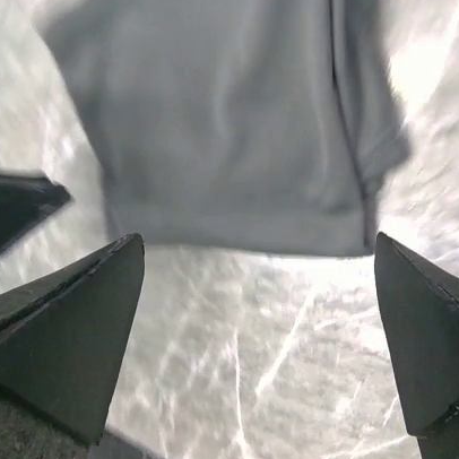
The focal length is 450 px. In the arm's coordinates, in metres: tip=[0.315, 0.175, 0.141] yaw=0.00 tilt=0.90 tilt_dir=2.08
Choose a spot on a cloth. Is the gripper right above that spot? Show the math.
Cloth: pixel (224, 75)
Where the gripper would land: (379, 200)
Error right in the picture ≈ -0.108 m
Error up in the picture ≈ 0.077 m
Picture right, in the arm's axes = (cos(yaw), sin(yaw)) = (cos(0.00), sin(0.00)) = (1.000, 0.000)
Picture up, in the arm's axes = (-sin(yaw), cos(yaw)) = (0.000, 1.000)
Move = error right × picture right + error up × picture up = -0.108 × (1.000, 0.000) + 0.077 × (0.000, 1.000) = (-0.108, 0.077) m
New position = tip + move = (0.315, 0.175) + (-0.108, 0.077) = (0.207, 0.252) m
Length of the move = √((-0.108)² + 0.077²) = 0.133 m
Lined up (within 0.02 m)? 0.133 ≥ 0.02, so no
